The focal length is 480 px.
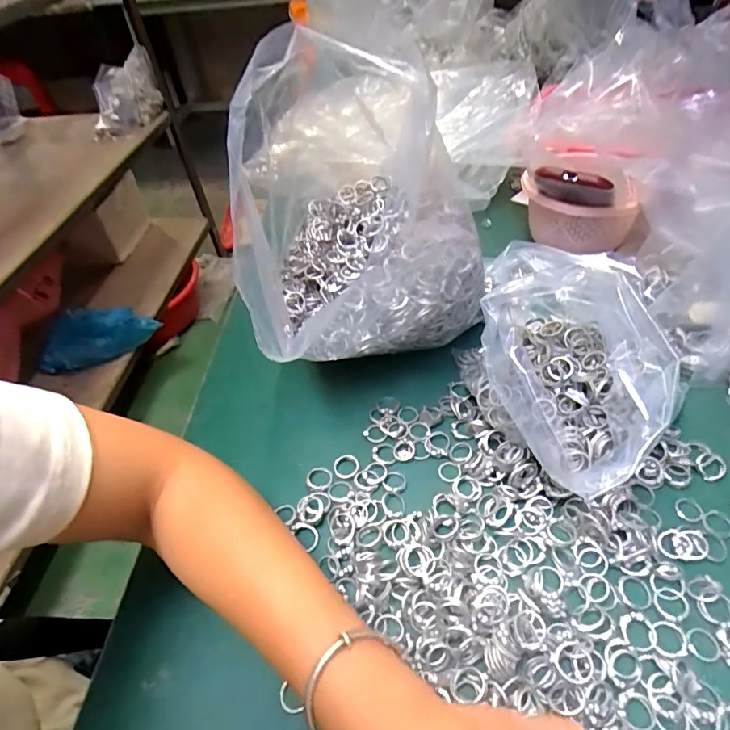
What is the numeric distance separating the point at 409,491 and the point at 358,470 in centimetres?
4.6

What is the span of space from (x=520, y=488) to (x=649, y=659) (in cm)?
12.9

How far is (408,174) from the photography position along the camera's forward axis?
0.421 meters

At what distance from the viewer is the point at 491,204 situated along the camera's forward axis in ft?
2.199

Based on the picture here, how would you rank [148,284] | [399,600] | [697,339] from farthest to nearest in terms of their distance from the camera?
[148,284]
[697,339]
[399,600]

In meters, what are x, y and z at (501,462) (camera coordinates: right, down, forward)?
(0.111, 0.079, 0.389)

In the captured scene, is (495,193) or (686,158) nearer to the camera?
(686,158)

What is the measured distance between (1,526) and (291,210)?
32.5 centimetres

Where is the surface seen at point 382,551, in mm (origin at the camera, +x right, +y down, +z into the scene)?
(13, 138, 357)

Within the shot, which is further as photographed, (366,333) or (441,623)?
(366,333)

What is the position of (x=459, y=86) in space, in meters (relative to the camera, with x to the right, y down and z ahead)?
(0.145, -0.426, 0.736)

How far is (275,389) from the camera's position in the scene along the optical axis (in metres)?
0.483

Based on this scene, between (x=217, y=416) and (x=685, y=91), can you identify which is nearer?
(x=217, y=416)

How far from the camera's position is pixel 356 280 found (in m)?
0.420

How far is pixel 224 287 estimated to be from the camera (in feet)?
5.612

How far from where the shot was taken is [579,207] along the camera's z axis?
520 millimetres

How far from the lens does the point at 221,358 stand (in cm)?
50.6

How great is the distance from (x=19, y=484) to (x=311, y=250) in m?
0.307

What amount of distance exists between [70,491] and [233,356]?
0.269m

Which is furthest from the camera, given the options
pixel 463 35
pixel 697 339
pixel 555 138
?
pixel 463 35

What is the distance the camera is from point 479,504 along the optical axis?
1.245 ft

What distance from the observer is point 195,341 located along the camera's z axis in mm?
1532

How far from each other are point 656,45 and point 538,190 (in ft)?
1.189
